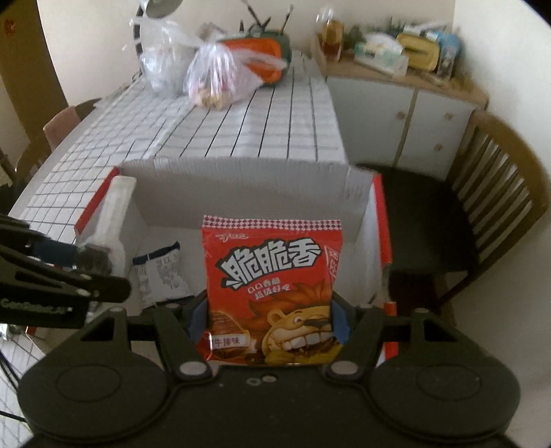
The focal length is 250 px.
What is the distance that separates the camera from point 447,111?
61.6 centimetres

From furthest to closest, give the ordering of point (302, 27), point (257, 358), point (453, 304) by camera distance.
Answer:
1. point (453, 304)
2. point (302, 27)
3. point (257, 358)

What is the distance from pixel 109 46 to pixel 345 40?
0.961 meters

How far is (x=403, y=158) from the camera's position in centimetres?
80.1

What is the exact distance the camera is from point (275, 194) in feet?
0.822

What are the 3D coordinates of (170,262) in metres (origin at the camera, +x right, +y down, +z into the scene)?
(-0.110, 0.031, 0.267)

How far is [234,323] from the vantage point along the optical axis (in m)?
0.121

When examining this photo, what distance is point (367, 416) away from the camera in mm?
40

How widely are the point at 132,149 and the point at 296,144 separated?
1.084 ft

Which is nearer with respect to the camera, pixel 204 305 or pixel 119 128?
pixel 204 305

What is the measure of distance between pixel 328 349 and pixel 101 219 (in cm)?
17.8

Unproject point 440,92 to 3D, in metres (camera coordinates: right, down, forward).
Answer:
(0.534, -0.443, 0.581)

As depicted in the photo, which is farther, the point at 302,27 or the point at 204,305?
the point at 302,27

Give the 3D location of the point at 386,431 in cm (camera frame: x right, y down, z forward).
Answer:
(2.2, 3.8, 3.5)

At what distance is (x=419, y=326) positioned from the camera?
6.9 centimetres

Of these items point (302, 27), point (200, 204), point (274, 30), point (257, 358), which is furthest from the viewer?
point (302, 27)

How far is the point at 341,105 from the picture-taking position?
67.8 centimetres

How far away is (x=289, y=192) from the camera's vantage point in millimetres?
245

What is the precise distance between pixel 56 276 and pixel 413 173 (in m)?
1.003

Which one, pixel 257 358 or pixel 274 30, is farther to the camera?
pixel 274 30

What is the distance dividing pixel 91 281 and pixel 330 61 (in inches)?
32.67

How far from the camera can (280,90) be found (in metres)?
0.570

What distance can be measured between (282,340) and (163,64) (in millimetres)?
704
